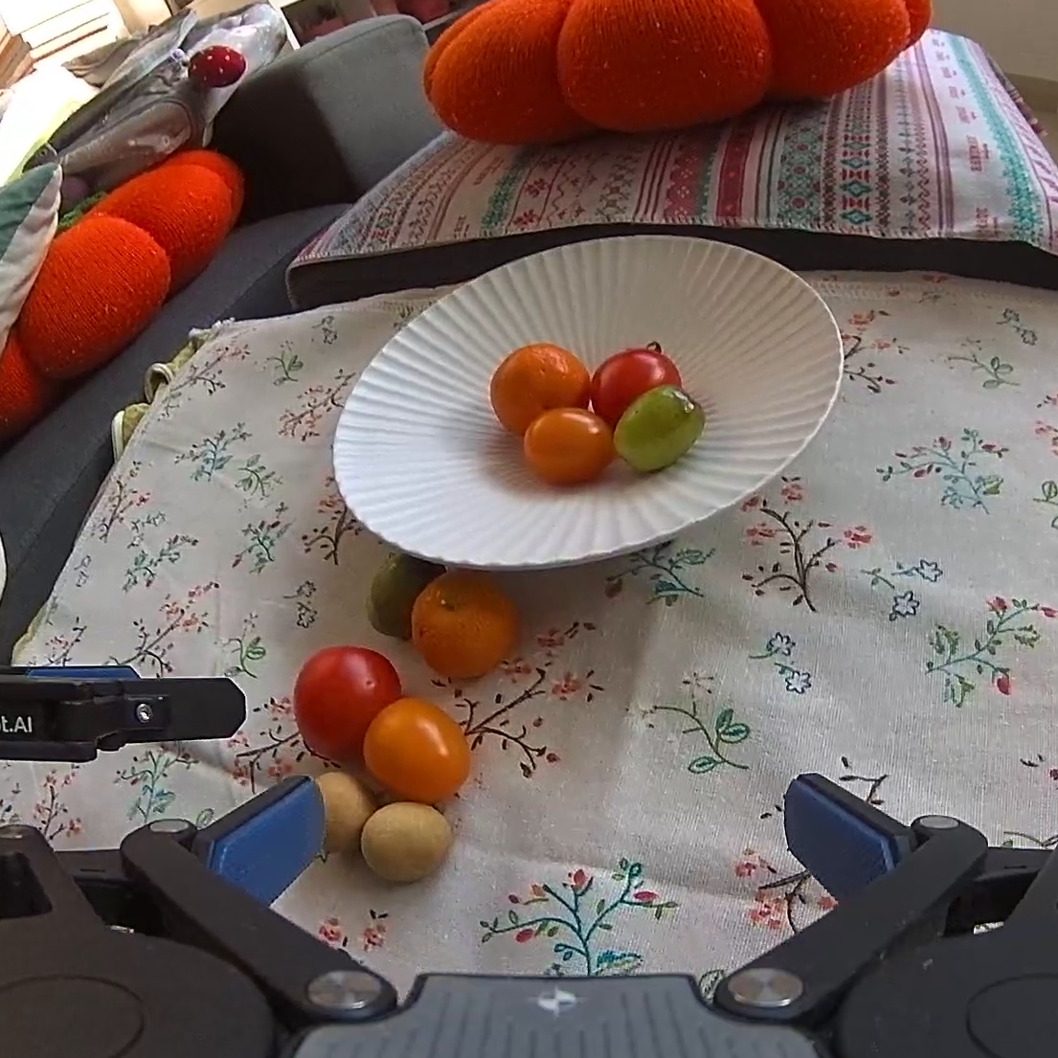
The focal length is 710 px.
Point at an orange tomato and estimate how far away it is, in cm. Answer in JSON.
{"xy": [417, 757], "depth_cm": 21.7}
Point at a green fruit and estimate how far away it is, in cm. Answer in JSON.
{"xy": [657, 429], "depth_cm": 25.2}
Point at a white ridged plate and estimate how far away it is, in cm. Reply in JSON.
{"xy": [428, 472], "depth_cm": 29.0}
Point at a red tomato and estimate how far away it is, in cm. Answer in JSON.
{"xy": [344, 688], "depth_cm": 23.6}
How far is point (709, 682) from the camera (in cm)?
22.4
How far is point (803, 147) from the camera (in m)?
0.318
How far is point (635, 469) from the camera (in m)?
0.265
